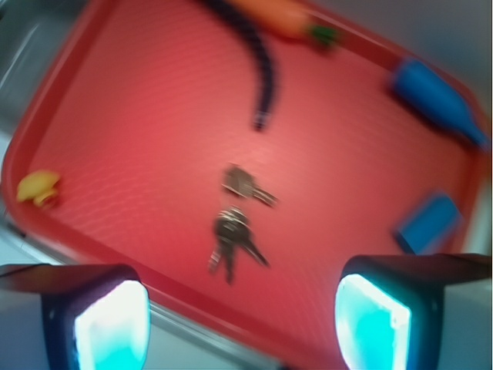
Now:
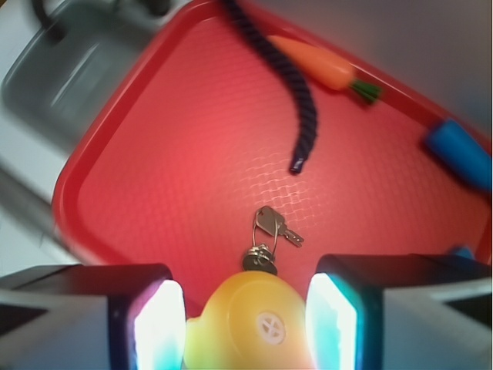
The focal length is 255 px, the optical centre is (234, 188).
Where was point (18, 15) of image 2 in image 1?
out of view
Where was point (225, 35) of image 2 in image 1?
out of view
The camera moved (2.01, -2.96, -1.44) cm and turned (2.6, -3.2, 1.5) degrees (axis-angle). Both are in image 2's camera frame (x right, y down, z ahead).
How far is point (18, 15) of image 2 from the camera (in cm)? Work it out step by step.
Same point in image 1: out of view, so can't triangulate
Depth ≈ 26.9 cm
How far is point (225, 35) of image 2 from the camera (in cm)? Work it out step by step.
Same point in image 1: out of view, so can't triangulate
Depth ≈ 26.6 cm
